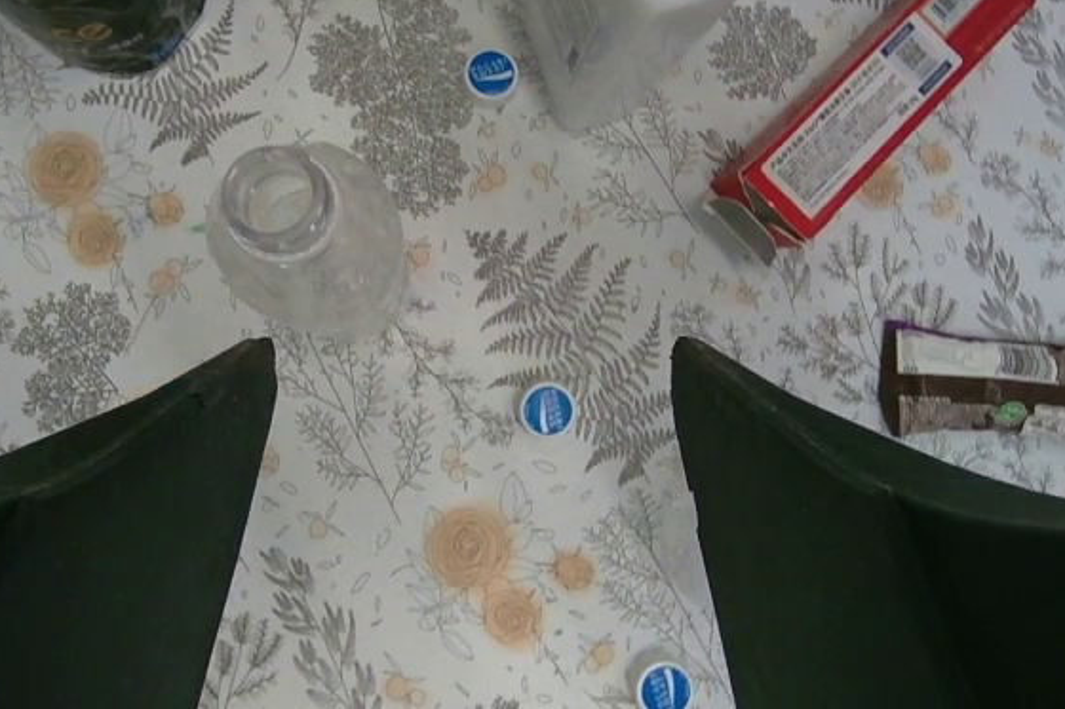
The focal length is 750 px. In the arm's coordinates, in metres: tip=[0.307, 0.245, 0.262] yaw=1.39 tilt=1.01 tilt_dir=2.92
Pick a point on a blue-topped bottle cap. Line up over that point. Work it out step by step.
Blue-topped bottle cap: pixel (664, 679)
Going straight down, the gripper lands at: (447, 361)
Gap right in the picture ≈ 0.109 m
Gap up in the picture ≈ -0.157 m
Picture right, in the arm's axes = (cos(yaw), sin(yaw)) = (cos(1.39), sin(1.39)) = (0.180, 0.984)
Picture up, in the arm's axes = (-sin(yaw), cos(yaw)) = (-0.984, 0.180)
Move = gap right * picture right + gap up * picture up = 0.109 * (0.180, 0.984) + (-0.157) * (-0.984, 0.180) = (0.174, 0.079) m
Goal = tip + move = (0.307, 0.245) + (0.174, 0.079) = (0.481, 0.324) m
Length of the move = sqrt(0.174^2 + 0.079^2) = 0.191 m
Already lined up (within 0.02 m)? 0.191 >= 0.02, so no
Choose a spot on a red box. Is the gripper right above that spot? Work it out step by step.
Red box: pixel (788, 185)
Going straight down, the gripper lands at: (447, 361)
Gap right in the picture ≈ 0.168 m
Gap up in the picture ≈ 0.088 m
Picture right, in the arm's axes = (cos(yaw), sin(yaw)) = (cos(1.39), sin(1.39)) = (0.180, 0.984)
Picture up, in the arm's axes = (-sin(yaw), cos(yaw)) = (-0.984, 0.180)
Move = gap right * picture right + gap up * picture up = 0.168 * (0.180, 0.984) + 0.088 * (-0.984, 0.180) = (-0.056, 0.181) m
Goal = tip + move = (0.307, 0.245) + (-0.056, 0.181) = (0.251, 0.426) m
Length of the move = sqrt((-0.056)^2 + 0.181^2) = 0.189 m
Lined up (within 0.02 m)? 0.189 >= 0.02, so no
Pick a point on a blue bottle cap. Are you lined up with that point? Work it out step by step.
Blue bottle cap: pixel (491, 73)
Going straight down, the gripper lands at: (447, 361)
Gap right in the picture ≈ 0.021 m
Gap up in the picture ≈ 0.150 m
Picture right, in the arm's axes = (cos(yaw), sin(yaw)) = (cos(1.39), sin(1.39)) = (0.180, 0.984)
Picture up, in the arm's axes = (-sin(yaw), cos(yaw)) = (-0.984, 0.180)
Move = gap right * picture right + gap up * picture up = 0.021 * (0.180, 0.984) + 0.150 * (-0.984, 0.180) = (-0.144, 0.048) m
Goal = tip + move = (0.307, 0.245) + (-0.144, 0.048) = (0.163, 0.293) m
Length of the move = sqrt((-0.144)^2 + 0.048^2) = 0.152 m
Lined up (within 0.02 m)? 0.152 >= 0.02, so no
